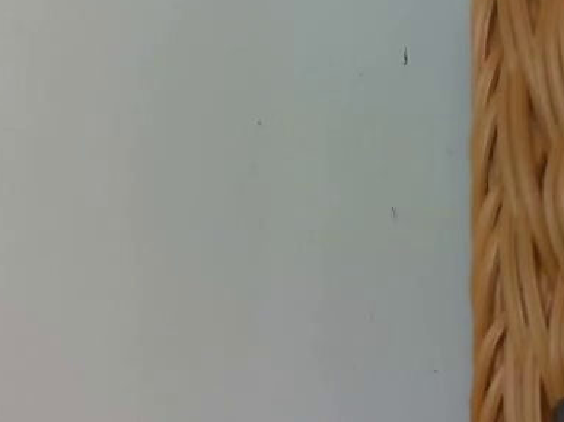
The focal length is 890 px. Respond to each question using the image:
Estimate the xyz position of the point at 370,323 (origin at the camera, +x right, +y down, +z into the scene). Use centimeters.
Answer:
(3.0, 3.8, 30.0)

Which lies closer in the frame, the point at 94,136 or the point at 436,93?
the point at 94,136

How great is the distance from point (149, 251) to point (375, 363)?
8.6 cm

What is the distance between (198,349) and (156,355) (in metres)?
0.013

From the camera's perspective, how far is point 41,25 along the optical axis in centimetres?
26.6

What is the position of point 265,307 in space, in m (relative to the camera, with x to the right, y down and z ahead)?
(-0.005, 0.031, 0.285)

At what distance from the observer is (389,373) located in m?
0.301

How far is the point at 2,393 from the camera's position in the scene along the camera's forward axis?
245 mm

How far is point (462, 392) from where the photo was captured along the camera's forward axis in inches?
12.49

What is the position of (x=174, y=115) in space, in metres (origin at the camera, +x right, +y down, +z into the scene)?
(-0.034, -0.030, 0.282)

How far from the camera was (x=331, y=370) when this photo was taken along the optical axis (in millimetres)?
291

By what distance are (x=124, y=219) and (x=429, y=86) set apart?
0.426 feet

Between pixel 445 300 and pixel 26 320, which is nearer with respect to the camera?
pixel 26 320

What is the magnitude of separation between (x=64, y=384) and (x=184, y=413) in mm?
37

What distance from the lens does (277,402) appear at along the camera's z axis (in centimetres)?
28.2

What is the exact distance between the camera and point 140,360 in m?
0.264

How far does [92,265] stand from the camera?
26.2 centimetres

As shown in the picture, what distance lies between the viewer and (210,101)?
0.289 metres

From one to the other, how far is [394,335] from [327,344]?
0.027 m

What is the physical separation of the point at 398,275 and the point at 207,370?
0.077 metres
